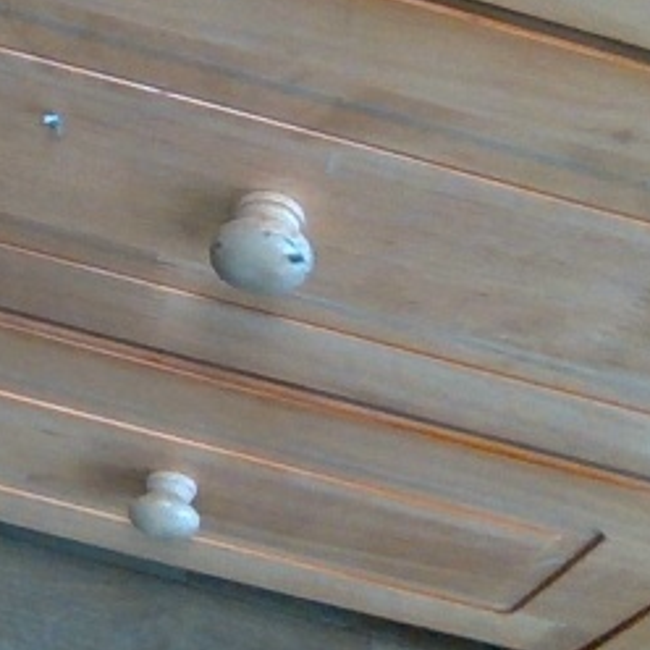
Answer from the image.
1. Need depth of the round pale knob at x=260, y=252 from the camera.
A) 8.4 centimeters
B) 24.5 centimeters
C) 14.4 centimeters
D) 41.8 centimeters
B
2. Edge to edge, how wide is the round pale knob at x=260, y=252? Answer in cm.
2.2 centimeters
